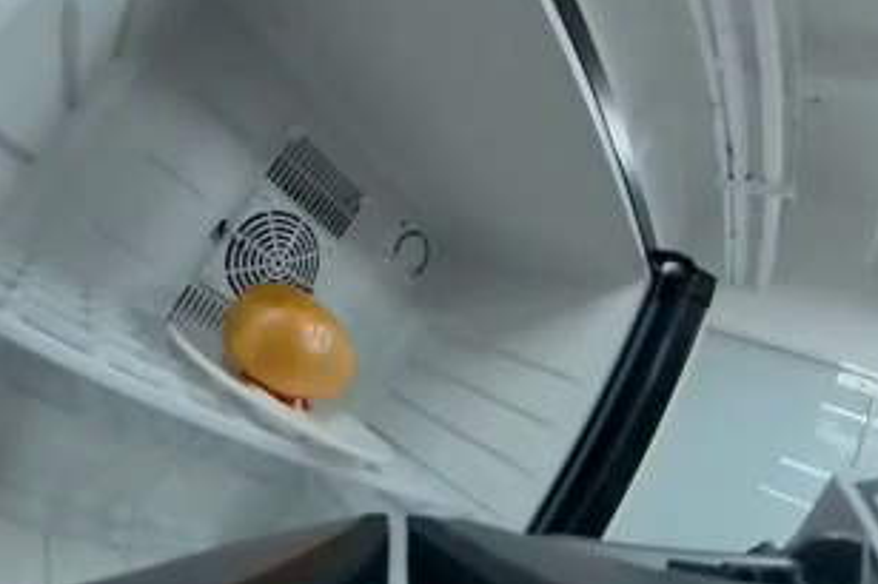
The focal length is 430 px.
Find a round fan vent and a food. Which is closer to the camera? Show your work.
Round fan vent: at (275, 243), depth ~ 32.4 cm
Food: at (286, 346), depth ~ 23.3 cm
Comparison: 23.3 < 32.4
Answer: food
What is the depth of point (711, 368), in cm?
226.8
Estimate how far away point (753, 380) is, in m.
2.094
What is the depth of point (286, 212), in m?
0.327
